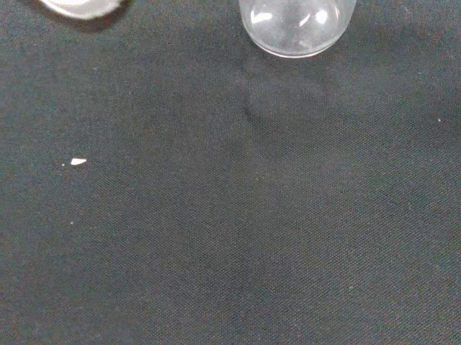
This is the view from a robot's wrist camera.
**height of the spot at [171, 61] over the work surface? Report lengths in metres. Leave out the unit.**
0.000

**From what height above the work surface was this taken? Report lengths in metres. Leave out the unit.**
0.166

